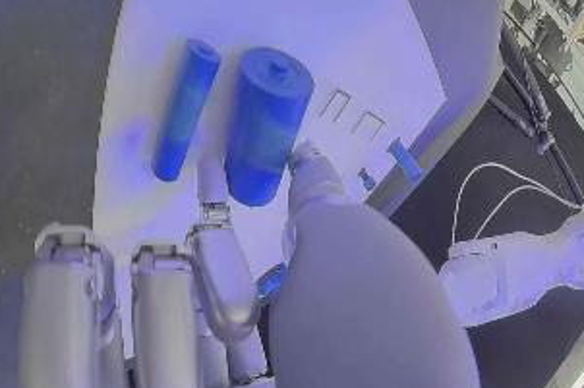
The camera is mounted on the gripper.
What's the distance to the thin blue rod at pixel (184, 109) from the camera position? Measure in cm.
9.1 cm

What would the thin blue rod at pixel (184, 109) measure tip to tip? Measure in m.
0.049 m

